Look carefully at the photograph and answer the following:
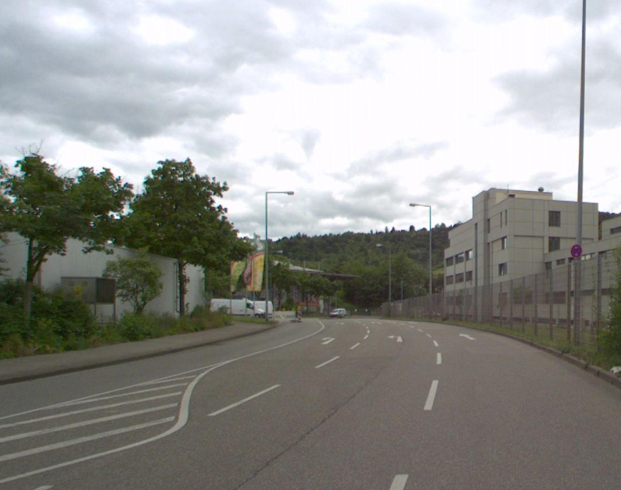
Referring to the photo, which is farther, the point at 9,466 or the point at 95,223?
the point at 95,223

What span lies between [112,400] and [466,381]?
6.24m

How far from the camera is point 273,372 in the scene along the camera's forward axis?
1384 cm

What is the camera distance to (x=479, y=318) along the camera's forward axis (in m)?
33.0

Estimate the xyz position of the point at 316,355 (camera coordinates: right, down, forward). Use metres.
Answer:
(0.32, 3.57, 18.38)

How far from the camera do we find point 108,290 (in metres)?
28.6

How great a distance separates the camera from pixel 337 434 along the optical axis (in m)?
6.57

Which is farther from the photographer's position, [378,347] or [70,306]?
[70,306]

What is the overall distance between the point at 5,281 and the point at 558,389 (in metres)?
20.7

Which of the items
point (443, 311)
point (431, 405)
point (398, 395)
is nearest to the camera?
point (431, 405)

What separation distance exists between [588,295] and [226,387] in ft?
29.5

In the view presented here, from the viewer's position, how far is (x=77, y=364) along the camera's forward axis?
1793cm

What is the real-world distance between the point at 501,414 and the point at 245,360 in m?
11.6

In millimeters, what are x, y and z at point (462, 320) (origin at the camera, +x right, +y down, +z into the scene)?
(11308, 5455, 39232)

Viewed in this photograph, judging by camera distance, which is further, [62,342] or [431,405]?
[62,342]

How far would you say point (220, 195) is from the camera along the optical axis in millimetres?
38376

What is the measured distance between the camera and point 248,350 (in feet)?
74.4

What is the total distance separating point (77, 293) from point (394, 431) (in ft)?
68.9

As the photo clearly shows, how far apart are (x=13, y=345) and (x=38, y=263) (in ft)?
12.2

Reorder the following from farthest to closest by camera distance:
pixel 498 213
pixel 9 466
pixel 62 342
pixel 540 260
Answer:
pixel 498 213 → pixel 540 260 → pixel 62 342 → pixel 9 466

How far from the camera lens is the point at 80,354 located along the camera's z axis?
21016 mm

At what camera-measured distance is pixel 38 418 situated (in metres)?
9.41

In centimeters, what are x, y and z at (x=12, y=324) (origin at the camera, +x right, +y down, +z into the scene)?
(-878, 263, 2073)
